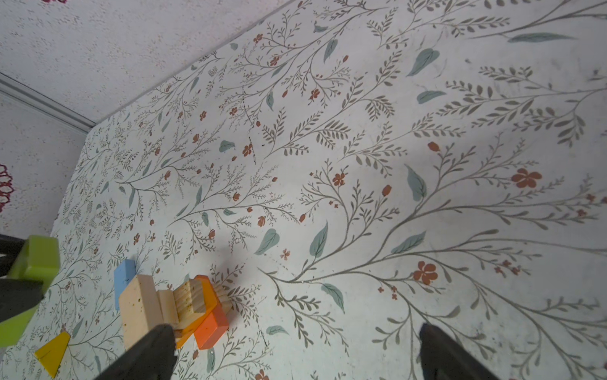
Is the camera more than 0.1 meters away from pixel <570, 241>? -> yes
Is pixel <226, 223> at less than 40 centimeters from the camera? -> yes
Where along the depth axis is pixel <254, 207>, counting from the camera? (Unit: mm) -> 296 millimeters
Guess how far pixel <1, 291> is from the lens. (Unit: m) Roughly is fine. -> 0.14 meters
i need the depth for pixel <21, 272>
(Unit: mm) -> 147 millimeters
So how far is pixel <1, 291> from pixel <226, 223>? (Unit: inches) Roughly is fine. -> 7 inches
